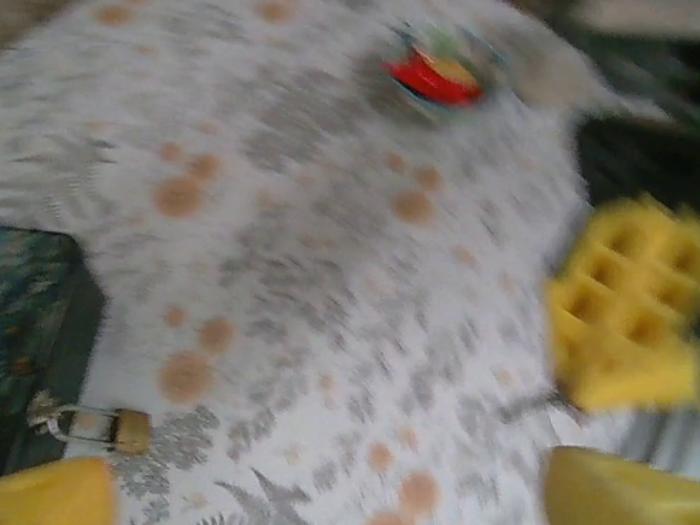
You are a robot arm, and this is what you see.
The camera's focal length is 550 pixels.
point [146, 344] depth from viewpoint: 434 mm
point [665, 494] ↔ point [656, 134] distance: 152 mm
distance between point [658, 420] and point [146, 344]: 423 mm
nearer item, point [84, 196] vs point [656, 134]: point [656, 134]
